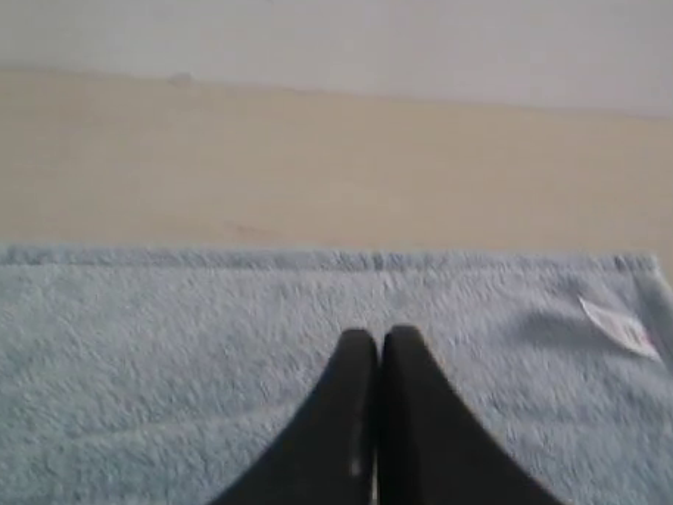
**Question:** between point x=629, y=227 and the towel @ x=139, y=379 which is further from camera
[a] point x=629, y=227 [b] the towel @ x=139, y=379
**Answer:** a

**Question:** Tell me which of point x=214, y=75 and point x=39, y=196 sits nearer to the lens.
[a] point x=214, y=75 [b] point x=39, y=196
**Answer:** b

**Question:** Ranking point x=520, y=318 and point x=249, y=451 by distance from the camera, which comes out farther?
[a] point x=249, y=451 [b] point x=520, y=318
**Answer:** b

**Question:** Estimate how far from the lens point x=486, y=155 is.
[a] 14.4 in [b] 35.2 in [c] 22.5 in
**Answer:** c

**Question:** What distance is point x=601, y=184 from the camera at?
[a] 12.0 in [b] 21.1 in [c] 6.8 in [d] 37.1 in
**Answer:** b

